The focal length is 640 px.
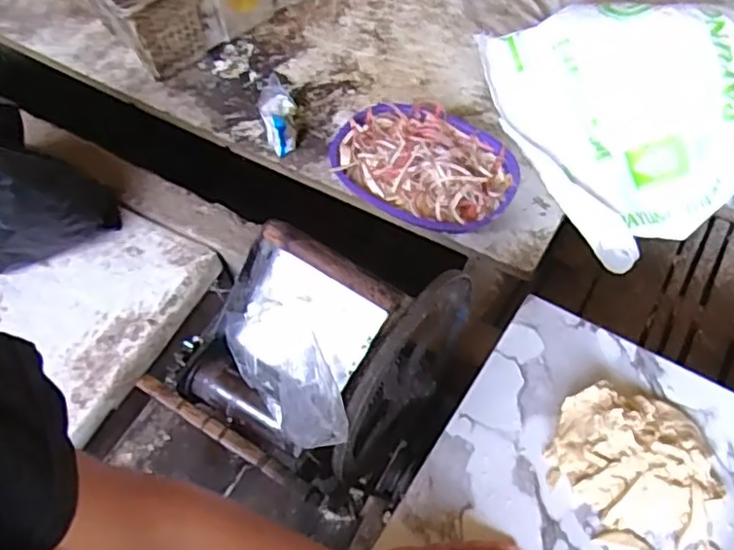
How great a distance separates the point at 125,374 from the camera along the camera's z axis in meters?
0.987

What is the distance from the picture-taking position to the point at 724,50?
0.956m

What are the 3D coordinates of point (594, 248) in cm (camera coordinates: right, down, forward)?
(36.4, -4.1, 100.0)

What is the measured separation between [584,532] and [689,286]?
0.738m

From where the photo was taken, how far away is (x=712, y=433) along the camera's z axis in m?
0.631

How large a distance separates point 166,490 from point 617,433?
0.428m

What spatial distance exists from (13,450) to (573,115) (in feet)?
3.115

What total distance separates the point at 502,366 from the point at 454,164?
1.285 feet

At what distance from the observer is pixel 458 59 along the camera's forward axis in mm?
1266

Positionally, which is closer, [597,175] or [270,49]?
[597,175]

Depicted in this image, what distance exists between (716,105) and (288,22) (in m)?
0.795

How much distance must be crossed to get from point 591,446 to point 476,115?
737mm

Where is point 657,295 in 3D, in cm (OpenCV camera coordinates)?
(54.7, 4.0, 115.4)

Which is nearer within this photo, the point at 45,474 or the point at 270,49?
the point at 45,474

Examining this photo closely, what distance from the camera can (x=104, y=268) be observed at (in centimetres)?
108.8

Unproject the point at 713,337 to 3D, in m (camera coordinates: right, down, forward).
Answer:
(0.634, 0.114, 1.104)

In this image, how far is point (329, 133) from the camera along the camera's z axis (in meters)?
1.175

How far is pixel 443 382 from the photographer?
897 mm

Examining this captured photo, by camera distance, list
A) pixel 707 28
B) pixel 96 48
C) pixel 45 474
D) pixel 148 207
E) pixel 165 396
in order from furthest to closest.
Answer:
pixel 96 48 > pixel 148 207 > pixel 707 28 > pixel 165 396 > pixel 45 474

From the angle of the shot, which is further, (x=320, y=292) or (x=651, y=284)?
(x=651, y=284)

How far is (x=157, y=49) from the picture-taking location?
3.932ft

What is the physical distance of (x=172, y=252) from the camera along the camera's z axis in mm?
1086

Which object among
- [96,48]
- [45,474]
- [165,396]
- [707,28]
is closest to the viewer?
[45,474]
